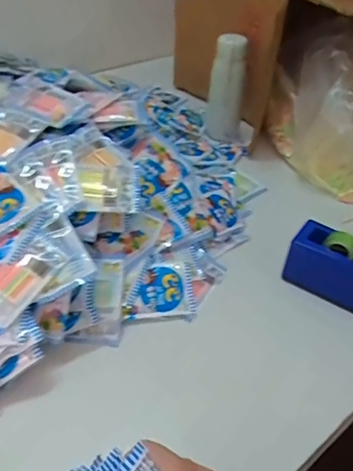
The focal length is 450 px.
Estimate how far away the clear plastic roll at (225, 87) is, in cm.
82.9
